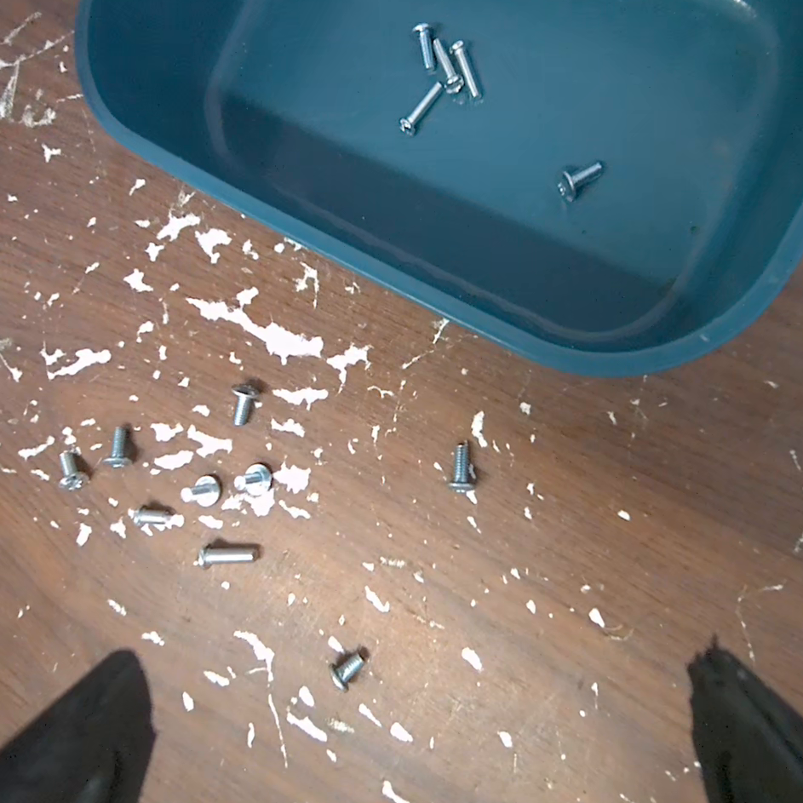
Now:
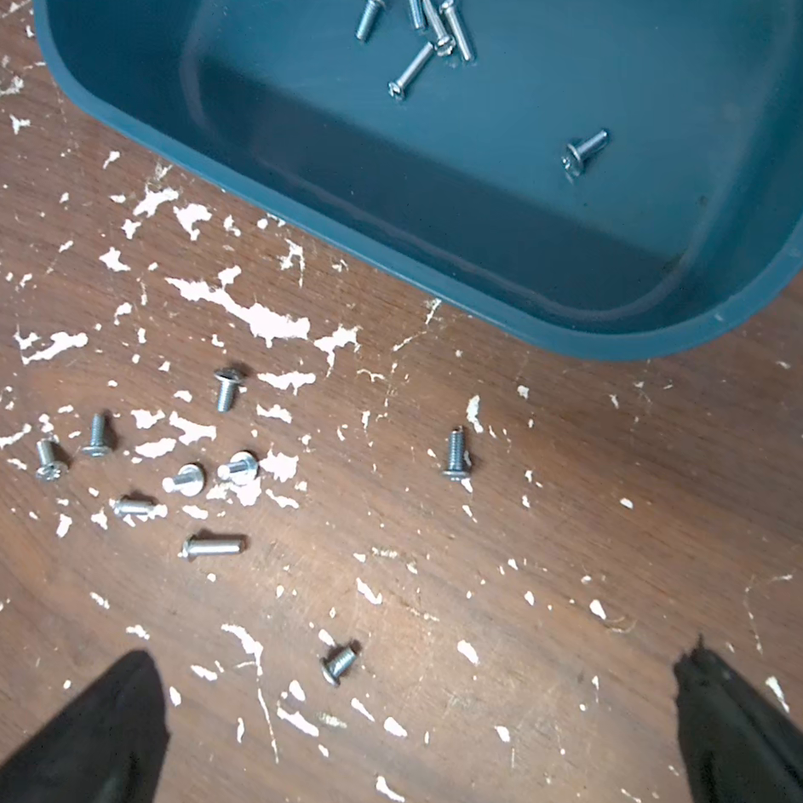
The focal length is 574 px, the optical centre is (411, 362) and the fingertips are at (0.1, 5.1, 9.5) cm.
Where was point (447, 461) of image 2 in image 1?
[453, 474]
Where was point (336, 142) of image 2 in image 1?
[350, 172]
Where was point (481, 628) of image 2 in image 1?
[485, 636]
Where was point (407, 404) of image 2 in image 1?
[415, 420]
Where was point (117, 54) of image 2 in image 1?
[146, 87]
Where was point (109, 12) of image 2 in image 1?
[142, 52]
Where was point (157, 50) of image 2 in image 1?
[183, 84]
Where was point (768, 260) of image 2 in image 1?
[750, 284]
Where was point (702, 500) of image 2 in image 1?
[695, 512]
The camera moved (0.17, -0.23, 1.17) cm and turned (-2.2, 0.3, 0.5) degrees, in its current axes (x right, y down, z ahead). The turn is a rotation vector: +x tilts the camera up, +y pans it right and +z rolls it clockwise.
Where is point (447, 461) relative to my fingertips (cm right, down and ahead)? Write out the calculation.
Match in image 1: (453, 474)
Lens distortion: small, but non-square pixels can throw off triangulation
Estimated depth ~ 21.0 cm
Right of the camera ~ 1.3 cm
Down from the camera ~ 3.4 cm
Offset = (right, down, depth) - fingertips = (1.3, 3.4, 21.0) - (0.1, 5.1, 9.5) = (1.2, -1.7, 11.5) cm
Between the fingers? no
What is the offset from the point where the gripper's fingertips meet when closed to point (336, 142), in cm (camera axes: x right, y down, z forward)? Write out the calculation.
Match in image 1: (350, 172)
Lens distortion: small
Corrected for the turn = (350, 172) rotated by (2.2, -0.3, -0.5) degrees = (344, 148)
Shift in x = 344 - 336 = 8 px, too small to triangulate
Estimated depth ~ 22.7 cm
Right of the camera ~ -3.0 cm
Down from the camera ~ -8.1 cm
Offset = (right, down, depth) - fingertips = (-3.0, -8.1, 22.7) - (0.1, 5.1, 9.5) = (-3.1, -13.2, 13.2) cm
Between the fingers? no
